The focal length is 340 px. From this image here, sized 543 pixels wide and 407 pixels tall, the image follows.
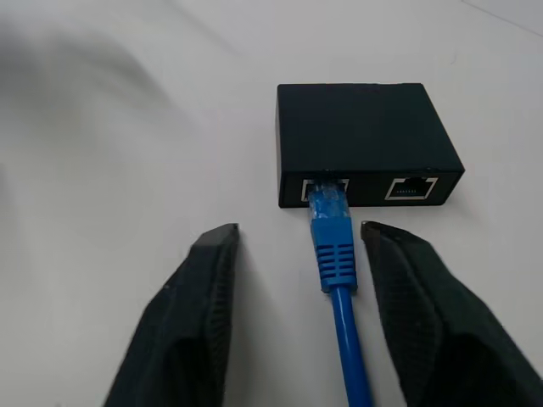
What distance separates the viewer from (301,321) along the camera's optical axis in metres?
0.094

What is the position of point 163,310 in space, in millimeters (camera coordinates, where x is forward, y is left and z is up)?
(65, 20, -21)

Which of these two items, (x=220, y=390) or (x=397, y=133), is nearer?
(x=220, y=390)

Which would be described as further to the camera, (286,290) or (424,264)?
(286,290)

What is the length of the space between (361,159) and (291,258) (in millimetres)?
38

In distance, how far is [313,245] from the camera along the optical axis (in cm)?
10.8

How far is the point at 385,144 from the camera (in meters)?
0.108

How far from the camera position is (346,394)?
8.4 centimetres

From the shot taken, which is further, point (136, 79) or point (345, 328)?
point (136, 79)

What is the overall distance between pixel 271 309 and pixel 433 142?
0.243ft

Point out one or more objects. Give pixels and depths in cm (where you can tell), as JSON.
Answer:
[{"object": "box", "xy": [360, 140], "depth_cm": 10.9}, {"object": "cable", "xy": [333, 229]}]

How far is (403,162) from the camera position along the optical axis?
0.339 ft

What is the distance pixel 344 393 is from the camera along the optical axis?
8.4 cm

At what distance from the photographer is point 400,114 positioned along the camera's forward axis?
0.382 feet

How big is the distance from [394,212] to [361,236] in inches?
0.89

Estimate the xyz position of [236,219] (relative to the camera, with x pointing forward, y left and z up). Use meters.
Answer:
(0.113, 0.010, -0.005)

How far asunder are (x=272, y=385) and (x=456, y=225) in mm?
79

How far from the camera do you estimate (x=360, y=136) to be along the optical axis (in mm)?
110
